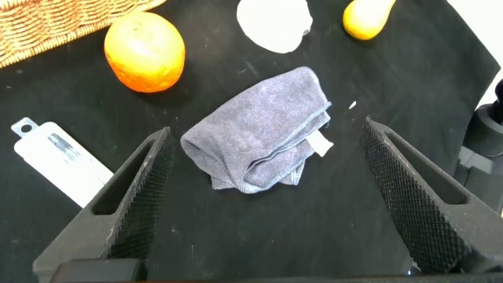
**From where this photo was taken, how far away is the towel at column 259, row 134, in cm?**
27.8 centimetres

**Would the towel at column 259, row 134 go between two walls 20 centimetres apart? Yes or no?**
Yes

